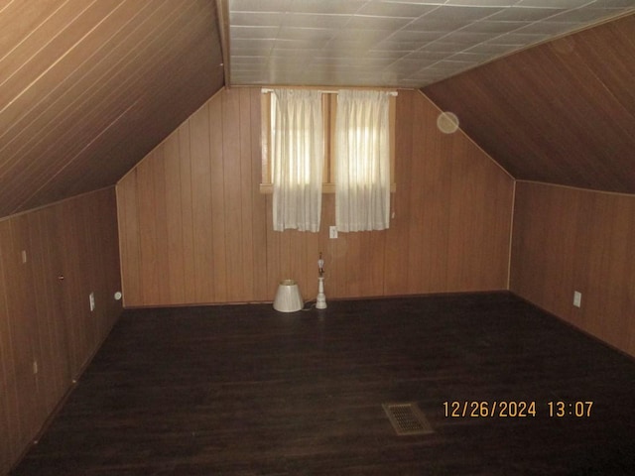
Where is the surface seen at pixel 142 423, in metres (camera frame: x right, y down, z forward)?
(-1.00, 1.06, 2.75)

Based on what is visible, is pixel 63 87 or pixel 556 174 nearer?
pixel 63 87

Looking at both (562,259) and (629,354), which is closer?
(629,354)

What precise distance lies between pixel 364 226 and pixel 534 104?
198cm

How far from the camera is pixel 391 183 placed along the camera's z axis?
4.96 m

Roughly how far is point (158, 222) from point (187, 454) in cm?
271

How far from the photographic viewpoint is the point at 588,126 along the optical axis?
3234 millimetres

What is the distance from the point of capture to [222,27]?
254 centimetres

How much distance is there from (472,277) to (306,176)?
2.17 m

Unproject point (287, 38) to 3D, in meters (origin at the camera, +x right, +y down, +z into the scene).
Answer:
(-0.18, -1.19, 2.88)

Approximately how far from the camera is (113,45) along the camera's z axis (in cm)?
175

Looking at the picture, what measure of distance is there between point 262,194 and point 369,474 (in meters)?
3.04

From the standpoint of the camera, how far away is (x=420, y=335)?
4.08m

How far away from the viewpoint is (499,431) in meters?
2.68

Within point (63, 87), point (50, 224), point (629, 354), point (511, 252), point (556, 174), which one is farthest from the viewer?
point (511, 252)

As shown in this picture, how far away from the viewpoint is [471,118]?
4512 mm

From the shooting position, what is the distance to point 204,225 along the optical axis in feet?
15.6

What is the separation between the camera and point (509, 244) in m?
5.29

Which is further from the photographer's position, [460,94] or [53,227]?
[460,94]

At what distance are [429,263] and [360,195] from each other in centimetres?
110

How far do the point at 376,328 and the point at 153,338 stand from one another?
6.24 feet

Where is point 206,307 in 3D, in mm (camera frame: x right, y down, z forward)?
(-1101, 696, 4801)

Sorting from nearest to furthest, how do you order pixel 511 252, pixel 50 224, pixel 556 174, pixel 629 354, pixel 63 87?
pixel 63 87
pixel 50 224
pixel 629 354
pixel 556 174
pixel 511 252
